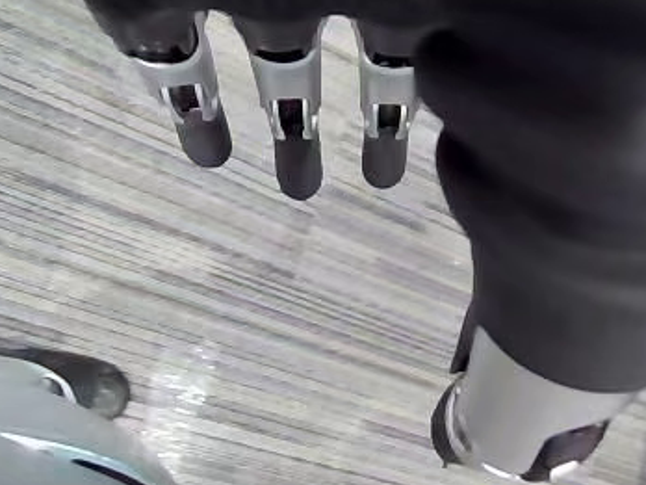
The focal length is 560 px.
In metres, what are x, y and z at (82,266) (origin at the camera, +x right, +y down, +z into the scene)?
(-0.242, 0.026, 0.590)

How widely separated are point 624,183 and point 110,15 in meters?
0.09

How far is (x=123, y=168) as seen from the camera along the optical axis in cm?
61.4

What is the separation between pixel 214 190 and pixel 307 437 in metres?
0.29

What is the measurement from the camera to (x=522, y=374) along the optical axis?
89 millimetres

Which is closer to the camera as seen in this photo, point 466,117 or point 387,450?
point 466,117

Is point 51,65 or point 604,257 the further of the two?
point 51,65

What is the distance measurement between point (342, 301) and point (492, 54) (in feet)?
2.00

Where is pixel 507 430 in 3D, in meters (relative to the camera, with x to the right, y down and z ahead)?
(0.034, 0.035, 0.102)

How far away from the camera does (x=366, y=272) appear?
0.68m

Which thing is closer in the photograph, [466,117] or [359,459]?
[466,117]

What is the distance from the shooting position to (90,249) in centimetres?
59.4

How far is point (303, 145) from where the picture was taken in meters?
0.18

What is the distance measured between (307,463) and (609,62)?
63.4 cm

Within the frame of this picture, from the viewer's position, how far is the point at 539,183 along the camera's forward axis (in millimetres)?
63

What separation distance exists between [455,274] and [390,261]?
9.4 centimetres

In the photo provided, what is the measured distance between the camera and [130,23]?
0.11 metres

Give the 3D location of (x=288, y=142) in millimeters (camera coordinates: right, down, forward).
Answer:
(-11, -32, 184)

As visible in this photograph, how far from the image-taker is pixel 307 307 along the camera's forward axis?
0.65 meters

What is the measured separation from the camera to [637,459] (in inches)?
28.42

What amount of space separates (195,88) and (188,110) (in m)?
0.01
